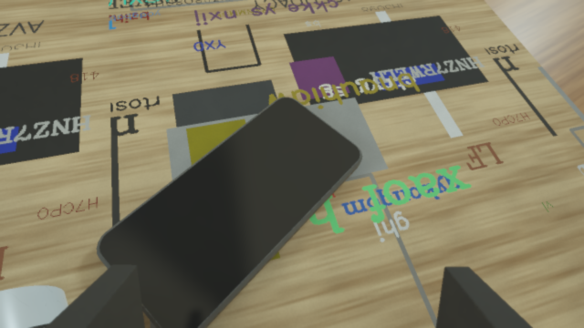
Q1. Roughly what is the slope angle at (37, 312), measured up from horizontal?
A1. approx. 63 deg

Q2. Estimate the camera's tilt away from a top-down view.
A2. approx. 30 deg

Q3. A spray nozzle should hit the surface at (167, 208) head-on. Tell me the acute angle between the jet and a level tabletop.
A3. approx. 90 deg

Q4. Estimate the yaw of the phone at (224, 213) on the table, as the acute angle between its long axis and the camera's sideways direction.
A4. approx. 48 deg

